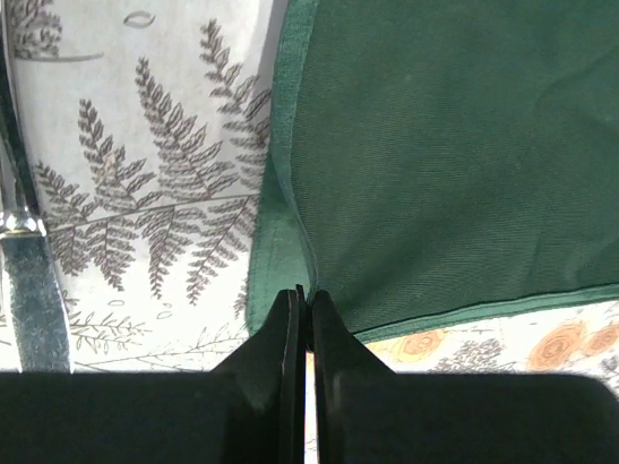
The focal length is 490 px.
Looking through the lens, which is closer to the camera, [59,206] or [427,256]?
[59,206]

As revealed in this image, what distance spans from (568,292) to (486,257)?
0.229 ft

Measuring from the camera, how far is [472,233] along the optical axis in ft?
0.61

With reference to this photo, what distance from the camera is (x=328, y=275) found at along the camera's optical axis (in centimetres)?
17.1

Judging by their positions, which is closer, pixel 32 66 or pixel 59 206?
pixel 32 66

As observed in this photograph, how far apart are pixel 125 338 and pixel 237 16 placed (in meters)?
0.11

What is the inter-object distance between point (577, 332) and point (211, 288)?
0.733 ft

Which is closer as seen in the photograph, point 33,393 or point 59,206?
point 33,393

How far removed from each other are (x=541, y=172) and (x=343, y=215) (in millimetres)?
83

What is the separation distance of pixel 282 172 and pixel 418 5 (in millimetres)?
61

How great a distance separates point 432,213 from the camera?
17.4 cm

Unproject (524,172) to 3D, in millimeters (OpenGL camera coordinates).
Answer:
(81, 22, -182)

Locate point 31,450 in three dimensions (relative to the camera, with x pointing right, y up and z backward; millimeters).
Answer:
(-18, -14, -31)

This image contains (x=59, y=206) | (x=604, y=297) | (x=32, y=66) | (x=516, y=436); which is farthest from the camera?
(x=604, y=297)

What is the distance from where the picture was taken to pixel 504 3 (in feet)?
0.47

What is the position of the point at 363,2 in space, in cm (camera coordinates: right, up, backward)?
(1.4, 6.1, -12.9)

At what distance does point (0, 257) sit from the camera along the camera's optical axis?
13.3 cm

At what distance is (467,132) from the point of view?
0.16 metres

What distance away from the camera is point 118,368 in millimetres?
174

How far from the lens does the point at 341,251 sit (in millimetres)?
168

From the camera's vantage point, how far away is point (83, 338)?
0.16m

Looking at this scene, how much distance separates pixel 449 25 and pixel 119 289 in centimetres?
12.9

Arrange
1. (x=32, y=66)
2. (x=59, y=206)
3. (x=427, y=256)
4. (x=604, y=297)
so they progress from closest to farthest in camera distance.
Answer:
(x=32, y=66) < (x=59, y=206) < (x=427, y=256) < (x=604, y=297)
